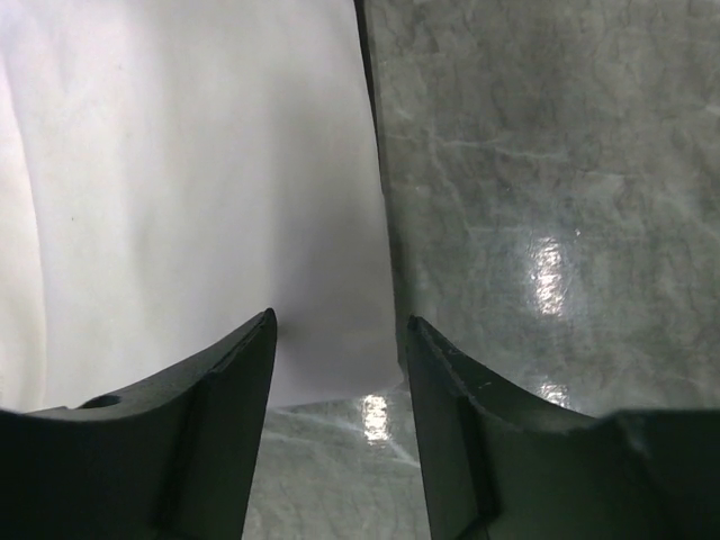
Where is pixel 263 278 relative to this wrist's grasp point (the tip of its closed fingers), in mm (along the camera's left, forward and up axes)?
(30, 16, 16)

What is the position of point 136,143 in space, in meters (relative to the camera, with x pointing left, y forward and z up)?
(0.081, 0.159, 0.047)

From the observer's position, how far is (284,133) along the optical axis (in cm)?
15.6

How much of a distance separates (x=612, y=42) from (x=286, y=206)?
5.21 inches

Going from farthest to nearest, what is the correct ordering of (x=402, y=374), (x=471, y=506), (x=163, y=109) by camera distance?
(x=402, y=374) → (x=163, y=109) → (x=471, y=506)

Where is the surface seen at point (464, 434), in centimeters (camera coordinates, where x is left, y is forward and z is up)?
(-1.7, 6.9, -2.6)

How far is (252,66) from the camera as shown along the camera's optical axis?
0.502 feet

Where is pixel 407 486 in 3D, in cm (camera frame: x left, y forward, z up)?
(-2.1, 18.7, -9.1)

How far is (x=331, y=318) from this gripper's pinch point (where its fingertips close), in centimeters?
2.1

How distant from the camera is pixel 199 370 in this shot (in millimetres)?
94

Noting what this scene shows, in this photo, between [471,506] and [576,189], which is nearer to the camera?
[471,506]

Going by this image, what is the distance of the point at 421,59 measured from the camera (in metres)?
0.167

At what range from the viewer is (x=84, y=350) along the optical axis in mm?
175

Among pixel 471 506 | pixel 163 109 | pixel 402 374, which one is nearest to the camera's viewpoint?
pixel 471 506

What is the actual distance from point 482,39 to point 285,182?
91mm

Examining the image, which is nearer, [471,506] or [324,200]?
[471,506]

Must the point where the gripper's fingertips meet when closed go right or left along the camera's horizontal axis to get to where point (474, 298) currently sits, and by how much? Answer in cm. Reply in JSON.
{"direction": "right", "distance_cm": 5.2}

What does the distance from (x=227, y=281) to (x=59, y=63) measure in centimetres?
9.9

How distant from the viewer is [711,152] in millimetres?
157

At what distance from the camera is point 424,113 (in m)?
0.169

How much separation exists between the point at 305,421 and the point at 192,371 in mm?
107

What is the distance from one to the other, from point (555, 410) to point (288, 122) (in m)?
0.126

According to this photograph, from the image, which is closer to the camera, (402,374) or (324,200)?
(324,200)

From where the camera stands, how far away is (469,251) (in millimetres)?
172

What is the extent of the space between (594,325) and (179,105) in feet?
0.575

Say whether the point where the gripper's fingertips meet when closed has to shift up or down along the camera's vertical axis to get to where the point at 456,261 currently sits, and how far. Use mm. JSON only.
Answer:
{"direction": "up", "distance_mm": 22}

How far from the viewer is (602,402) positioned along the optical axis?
0.564ft
